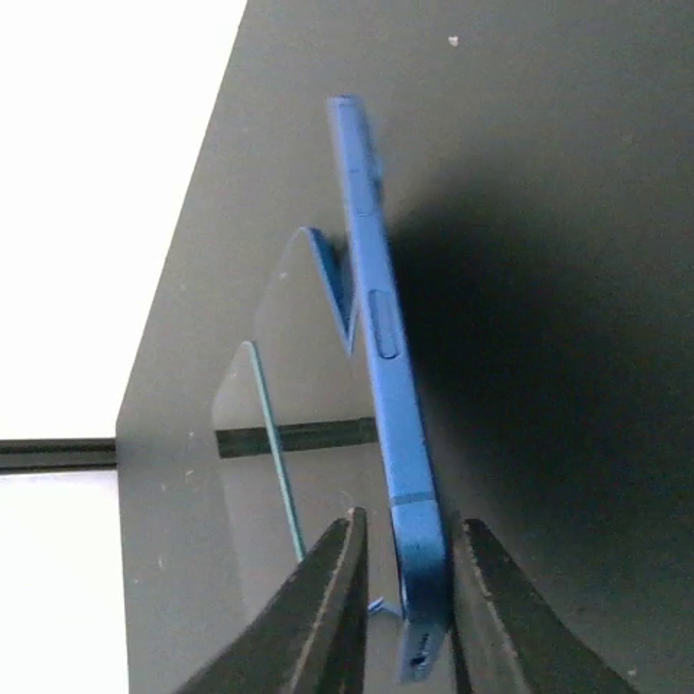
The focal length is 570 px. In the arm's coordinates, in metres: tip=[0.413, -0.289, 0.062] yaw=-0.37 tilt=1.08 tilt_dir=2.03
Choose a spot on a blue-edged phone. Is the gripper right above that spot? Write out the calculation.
Blue-edged phone: pixel (425, 618)
Going straight down, the gripper lands at: (589, 527)
Error right in the image ≈ 0.007 m (as if seen from straight overhead; perspective puts the point's pixel left of the landing spot)
Error up in the image ≈ -0.010 m
Image right, in the arm's axes = (cos(yaw), sin(yaw)) = (cos(-0.37), sin(-0.37)) = (0.932, -0.362)
Image up, in the arm's axes = (-sin(yaw), cos(yaw)) = (0.362, 0.932)
Move = error right · image right + error up · image up = 0.007 · (0.932, -0.362) + (-0.010) · (0.362, 0.932) = (0.003, -0.012) m
New position = tip + move = (0.413, -0.289) + (0.003, -0.012) = (0.416, -0.301) m
Distance to move = √(0.003² + (-0.012)²) = 0.012 m
Lined up (within 0.02 m)? 0.012 < 0.02, so yes
